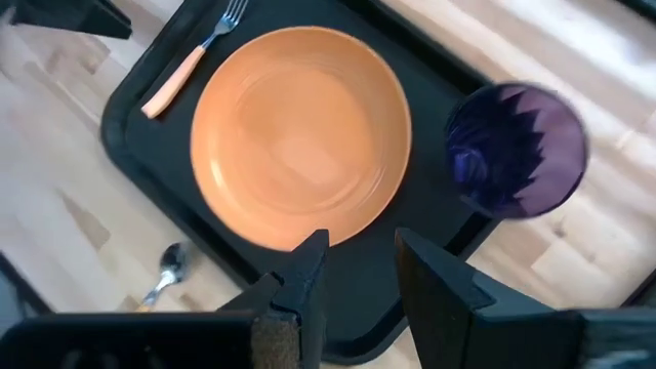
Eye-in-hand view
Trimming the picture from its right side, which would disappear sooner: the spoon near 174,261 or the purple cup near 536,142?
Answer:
the purple cup
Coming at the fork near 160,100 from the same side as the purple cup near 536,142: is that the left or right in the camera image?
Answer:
right
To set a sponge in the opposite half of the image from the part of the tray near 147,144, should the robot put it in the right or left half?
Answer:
right
